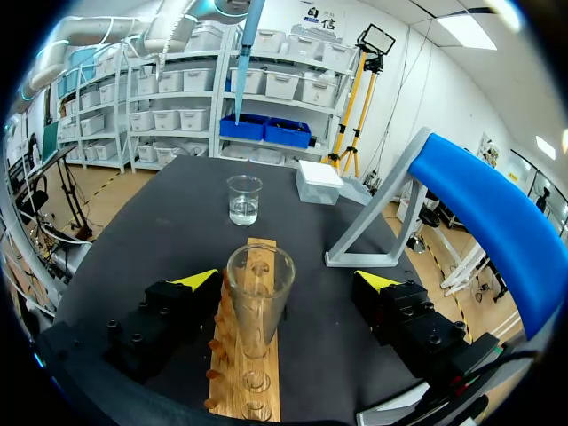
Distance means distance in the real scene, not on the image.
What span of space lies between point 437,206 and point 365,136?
5.692ft

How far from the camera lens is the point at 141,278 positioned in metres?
0.213

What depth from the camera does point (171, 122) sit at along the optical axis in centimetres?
150.4

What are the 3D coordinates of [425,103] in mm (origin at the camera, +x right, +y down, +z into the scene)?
(1968, -1485, 1822)

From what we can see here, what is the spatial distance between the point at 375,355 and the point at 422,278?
5.388 feet

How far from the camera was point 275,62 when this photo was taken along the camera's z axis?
4.956ft

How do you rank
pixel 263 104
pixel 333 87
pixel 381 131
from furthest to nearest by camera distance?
pixel 381 131 → pixel 263 104 → pixel 333 87

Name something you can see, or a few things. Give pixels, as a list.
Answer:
- upright tube (258,287)
- rack (271,377)

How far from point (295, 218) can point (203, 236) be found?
200 millimetres

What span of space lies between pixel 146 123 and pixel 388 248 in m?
2.297

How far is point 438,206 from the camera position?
2.354 m

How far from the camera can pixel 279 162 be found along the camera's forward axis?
6.333 ft

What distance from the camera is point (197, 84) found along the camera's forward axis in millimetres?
1346

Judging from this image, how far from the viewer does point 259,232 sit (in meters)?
0.362

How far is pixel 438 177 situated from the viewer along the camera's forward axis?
0.162 meters

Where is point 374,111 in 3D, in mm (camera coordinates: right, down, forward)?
(1091, -1214, 1969)

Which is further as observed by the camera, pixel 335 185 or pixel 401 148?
pixel 401 148

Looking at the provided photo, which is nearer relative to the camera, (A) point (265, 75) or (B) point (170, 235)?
(B) point (170, 235)
